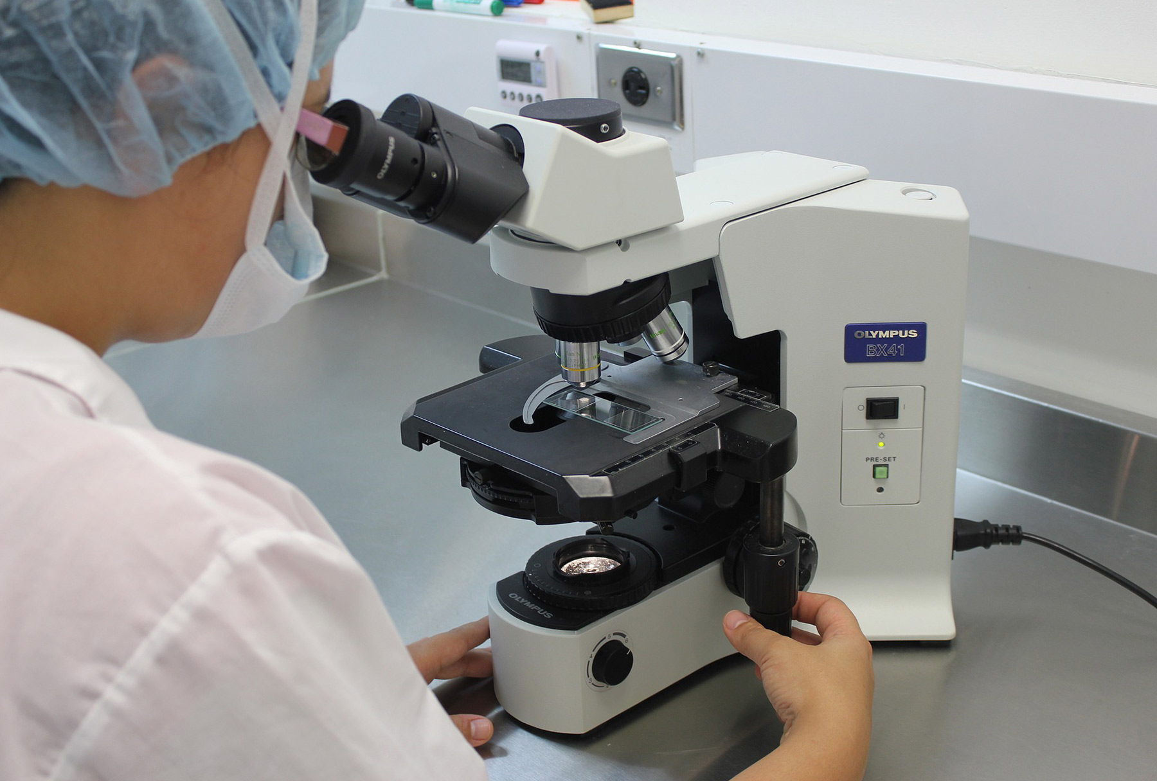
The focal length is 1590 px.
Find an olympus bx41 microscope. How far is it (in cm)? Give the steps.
Position in the image: (693, 404)
Edges: (411, 95), (873, 636)
Span in pixels = √((873 - 411)² + (636 - 95)²) = 711 px
Actual span ≈ 46.0 cm
Depth = focal length · actual span / span in pixels = 1590 · 46.0 / 711 = 102.9 cm
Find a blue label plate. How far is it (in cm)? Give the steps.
Position in the image: (885, 342)
Edges: (844, 343), (927, 341)
Span in pixels = √((927 - 844)² + (343 - 341)²) = 83 px
Actual span ≈ 5.5 cm
Depth = focal length · actual span / span in pixels = 1590 · 5.5 / 83 = 105.4 cm
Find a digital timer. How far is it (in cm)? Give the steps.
Position in the image: (526, 74)
Edges: (522, 40), (528, 102)
Span in pixels = √((528 - 522)² + (102 - 40)²) = 62 px
Actual span ≈ 5.9 cm
Depth = focal length · actual span / span in pixels = 1590 · 5.9 / 62 = 151.3 cm
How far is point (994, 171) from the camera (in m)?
1.198
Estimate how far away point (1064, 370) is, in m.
1.293
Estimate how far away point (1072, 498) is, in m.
1.270
